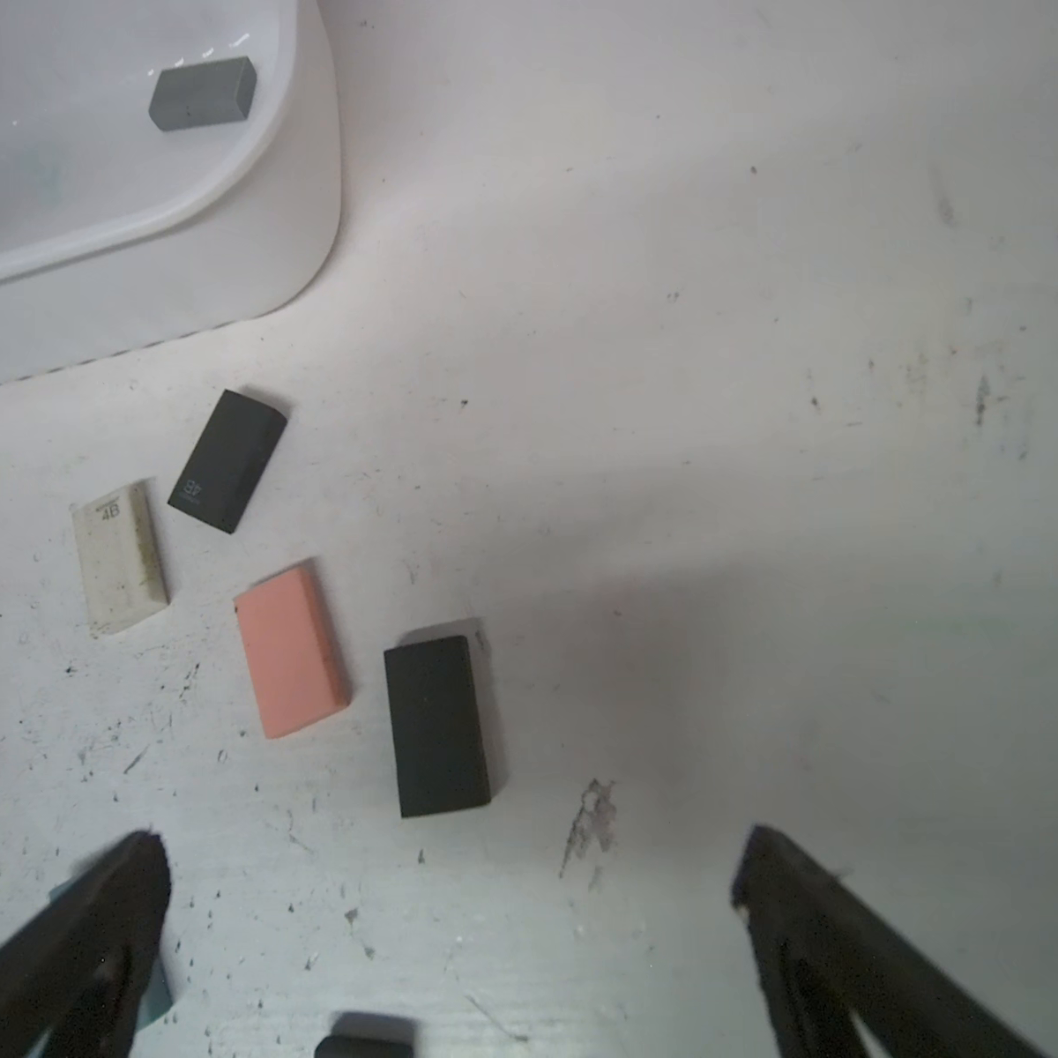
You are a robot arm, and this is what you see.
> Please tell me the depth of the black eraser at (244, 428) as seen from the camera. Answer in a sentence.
Along the camera's viewing axis, the black eraser at (244, 428) is 8.4 in out.
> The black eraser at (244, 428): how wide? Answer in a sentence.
The width across the black eraser at (244, 428) works out to 1.0 in.
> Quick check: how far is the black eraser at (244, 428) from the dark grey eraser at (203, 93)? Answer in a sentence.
A straight line from the black eraser at (244, 428) to the dark grey eraser at (203, 93) would be 6.2 in long.
